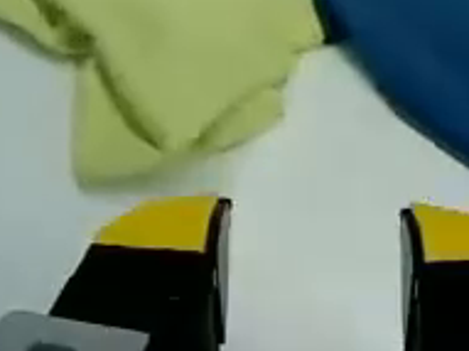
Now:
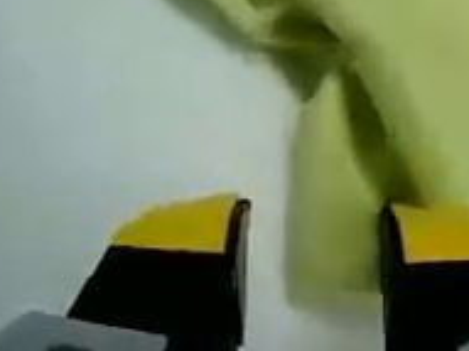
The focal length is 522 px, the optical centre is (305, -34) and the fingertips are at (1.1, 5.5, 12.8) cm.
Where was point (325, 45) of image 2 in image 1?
[96, 48]
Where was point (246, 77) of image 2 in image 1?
[57, 76]
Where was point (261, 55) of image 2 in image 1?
[67, 60]
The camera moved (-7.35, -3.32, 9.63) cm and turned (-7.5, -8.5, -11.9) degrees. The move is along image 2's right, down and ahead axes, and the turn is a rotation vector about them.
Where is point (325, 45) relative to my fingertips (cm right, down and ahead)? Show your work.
Match in image 1: (96, 48)
Lens distortion: too large to triangulate
Estimated depth ≈ 15.0 cm
Right of the camera = (x - centre x) · depth / focal length = (325 - 305) · 15.0 / 522 = 0.6 cm
Down from the camera = (y - centre y) · depth / focal length = (45 - (-34)) · 15.0 / 522 = 2.3 cm
From the fingertips = (right, down, depth) - fingertips = (0.6, 2.3, 15.0) - (1.1, 5.5, 12.8) = (-0.5, -3.2, 2.2) cm
Between the fingers? no
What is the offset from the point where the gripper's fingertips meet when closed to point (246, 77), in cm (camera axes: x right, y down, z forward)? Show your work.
Match in image 1: (57, 76)
Lens distortion: noticeable, but triangulation still works here
Corrected for the turn = (57, 76) rotated by (7.5, 8.5, 11.9) degrees = (139, -39)
Shift in y = -39 - 77 = -116 px
Pixels from centre = -39 - (-34) = -5 px
Depth = (focal length · move down - pixels from centre · move ahead) / shift = (522 · (-3.32) - (-5) · 9.63) / (-116) = (-1733.04 - (-48.15)) / (-116) = -1684.89 / (-116) = 14.5 cm
Right of the camera = (x - centre x) · depth / focal length = (246 - 305) · 14.5 / 522 = -1.6 cm
Down from the camera = (y - centre y) · depth / focal length = (77 - (-34)) · 14.5 / 522 = 3.1 cm
From the fingertips = (right, down, depth) - fingertips = (-1.6, 3.1, 14.5) - (1.1, 5.5, 12.8) = (-2.7, -2.4, 1.7) cm
Between the fingers? no
